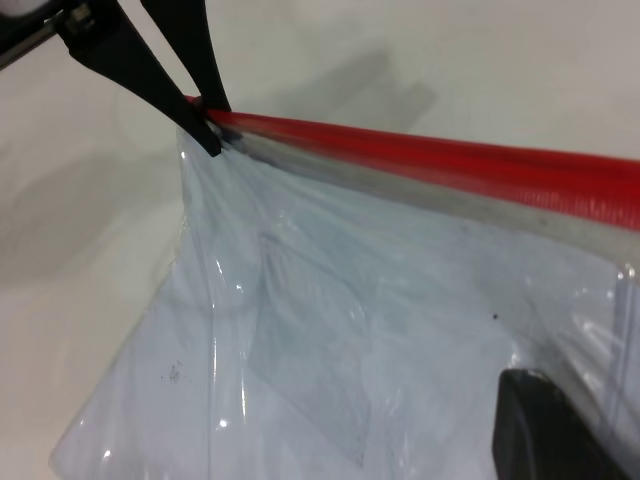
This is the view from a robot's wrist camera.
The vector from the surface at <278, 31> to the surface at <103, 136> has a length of 16.5 centimeters.
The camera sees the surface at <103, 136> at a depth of 48.5 centimeters.
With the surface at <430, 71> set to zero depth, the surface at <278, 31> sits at 9.4 centimeters.
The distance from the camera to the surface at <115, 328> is 36.9 centimeters.
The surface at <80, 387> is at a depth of 35.7 centimeters.
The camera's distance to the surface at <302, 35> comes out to 41.1 centimeters.
